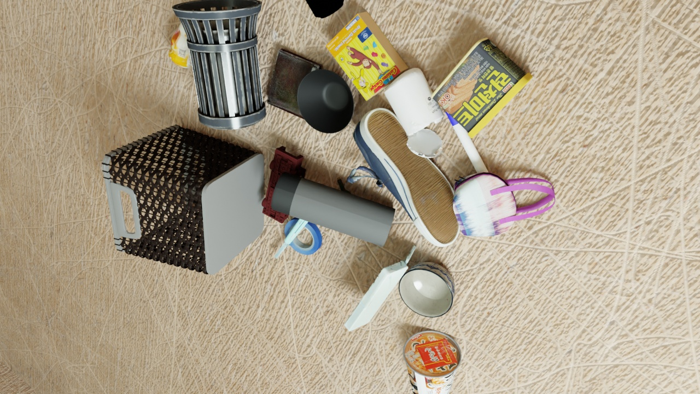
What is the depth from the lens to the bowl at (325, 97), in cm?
98.0
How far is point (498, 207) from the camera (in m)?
0.866
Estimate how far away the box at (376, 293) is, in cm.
105.6
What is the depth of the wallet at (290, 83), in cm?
102.2
